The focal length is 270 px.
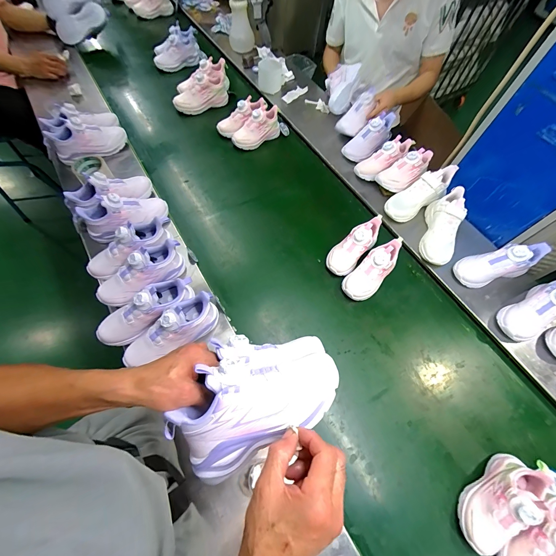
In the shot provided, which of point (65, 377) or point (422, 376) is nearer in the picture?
point (65, 377)

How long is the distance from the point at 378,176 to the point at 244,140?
47.7cm

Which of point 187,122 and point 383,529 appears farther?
point 187,122

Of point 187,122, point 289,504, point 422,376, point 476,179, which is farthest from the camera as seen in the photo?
point 187,122

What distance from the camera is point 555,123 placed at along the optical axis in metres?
0.589

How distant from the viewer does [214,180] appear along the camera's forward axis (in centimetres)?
92.2

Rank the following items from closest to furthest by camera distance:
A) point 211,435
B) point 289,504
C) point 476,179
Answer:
point 289,504, point 211,435, point 476,179

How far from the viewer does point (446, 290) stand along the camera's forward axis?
76.8 centimetres

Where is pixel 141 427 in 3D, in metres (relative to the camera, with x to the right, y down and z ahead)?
(-0.232, 0.254, 0.463)

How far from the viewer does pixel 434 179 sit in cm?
78.1

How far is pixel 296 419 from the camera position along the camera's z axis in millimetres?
305

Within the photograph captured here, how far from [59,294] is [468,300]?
252.1 centimetres

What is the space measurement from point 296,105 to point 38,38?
55.28 inches

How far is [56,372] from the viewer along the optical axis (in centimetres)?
32.1

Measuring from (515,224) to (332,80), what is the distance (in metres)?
0.742

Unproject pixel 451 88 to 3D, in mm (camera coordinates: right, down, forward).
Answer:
(1237, -1354, 1943)

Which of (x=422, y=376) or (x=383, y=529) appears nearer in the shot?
(x=383, y=529)

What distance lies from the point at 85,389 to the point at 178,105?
1.099 metres

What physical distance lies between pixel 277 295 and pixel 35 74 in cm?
150.5

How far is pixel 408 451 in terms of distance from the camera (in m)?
0.601

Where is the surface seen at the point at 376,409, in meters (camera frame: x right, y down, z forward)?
(0.228, 0.305, 0.633)

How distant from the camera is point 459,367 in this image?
684 mm

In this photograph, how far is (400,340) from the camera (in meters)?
0.715
